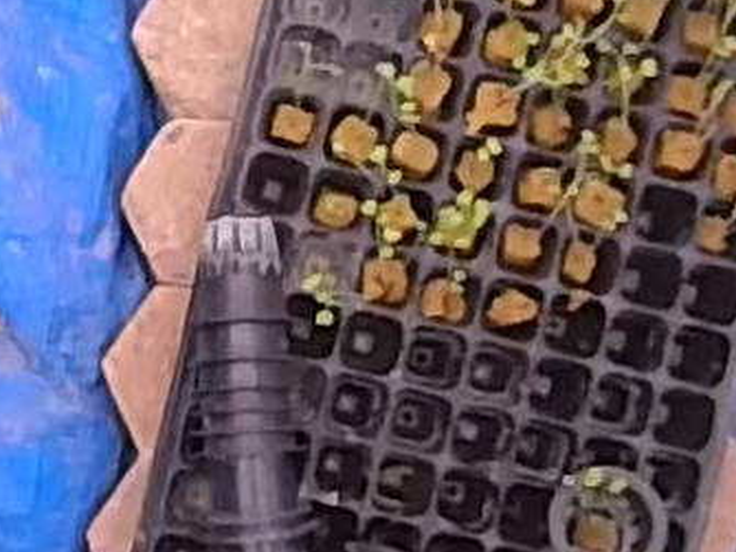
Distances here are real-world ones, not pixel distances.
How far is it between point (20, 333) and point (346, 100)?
0.216m

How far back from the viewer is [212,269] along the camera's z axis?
2.281 ft

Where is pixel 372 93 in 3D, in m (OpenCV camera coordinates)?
(0.002, -0.092, 0.735)

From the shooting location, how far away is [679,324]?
0.753 m

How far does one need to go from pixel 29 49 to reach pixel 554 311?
12.26 inches

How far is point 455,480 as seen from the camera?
0.753 metres

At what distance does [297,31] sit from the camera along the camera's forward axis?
730mm

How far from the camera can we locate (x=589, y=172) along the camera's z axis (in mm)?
741

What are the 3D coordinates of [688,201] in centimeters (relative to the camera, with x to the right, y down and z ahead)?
(16.4, -3.8, 76.2)

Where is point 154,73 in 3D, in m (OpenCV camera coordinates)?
(-0.114, -0.108, 0.776)

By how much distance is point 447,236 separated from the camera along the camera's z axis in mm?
720

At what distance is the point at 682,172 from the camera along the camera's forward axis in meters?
0.762

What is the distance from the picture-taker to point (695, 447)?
2.490 feet

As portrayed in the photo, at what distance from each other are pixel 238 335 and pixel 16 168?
0.176 m

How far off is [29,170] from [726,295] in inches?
14.56

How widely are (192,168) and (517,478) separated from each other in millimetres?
232

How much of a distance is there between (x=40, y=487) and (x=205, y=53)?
250 mm

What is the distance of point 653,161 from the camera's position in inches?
29.90
